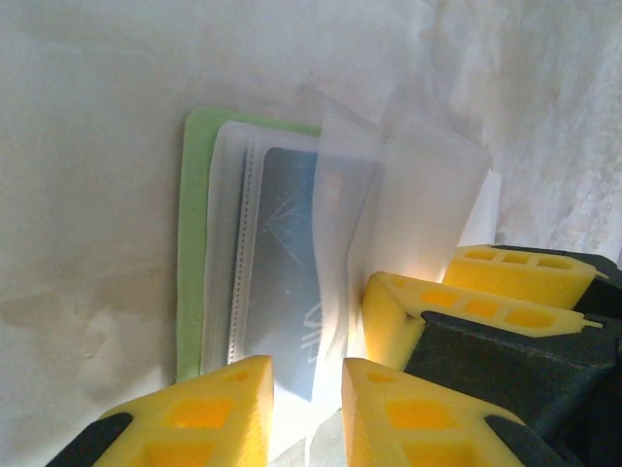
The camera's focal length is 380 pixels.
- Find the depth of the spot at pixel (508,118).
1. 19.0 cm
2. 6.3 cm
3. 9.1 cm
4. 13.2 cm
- 1. 19.0 cm
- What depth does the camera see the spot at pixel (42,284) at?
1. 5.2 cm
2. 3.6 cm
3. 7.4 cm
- 3. 7.4 cm
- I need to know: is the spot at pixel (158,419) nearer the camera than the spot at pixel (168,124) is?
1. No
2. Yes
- 2. Yes
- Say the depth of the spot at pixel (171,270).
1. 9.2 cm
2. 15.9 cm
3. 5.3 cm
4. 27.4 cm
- 1. 9.2 cm
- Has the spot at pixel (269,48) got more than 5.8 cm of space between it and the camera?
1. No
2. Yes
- 2. Yes
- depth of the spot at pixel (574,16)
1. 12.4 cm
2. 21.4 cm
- 2. 21.4 cm
